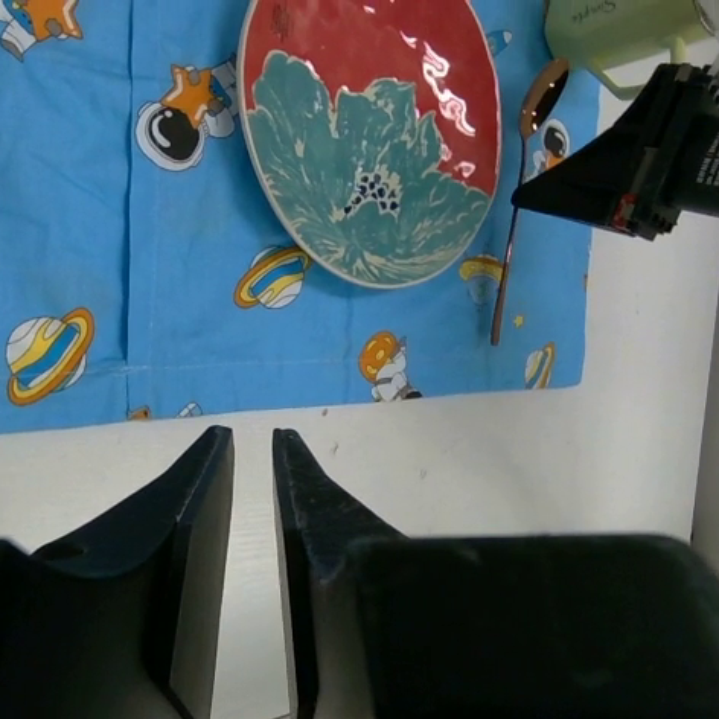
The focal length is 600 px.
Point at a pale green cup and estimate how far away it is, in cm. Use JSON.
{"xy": [597, 34], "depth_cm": 44.8}
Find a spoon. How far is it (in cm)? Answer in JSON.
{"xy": [547, 87], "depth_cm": 46.0}
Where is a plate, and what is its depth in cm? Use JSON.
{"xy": [370, 121], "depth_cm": 38.0}
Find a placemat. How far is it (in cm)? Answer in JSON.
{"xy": [49, 273], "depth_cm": 29.1}
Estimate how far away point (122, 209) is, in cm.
30.9
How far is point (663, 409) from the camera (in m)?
0.644
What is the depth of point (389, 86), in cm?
38.5
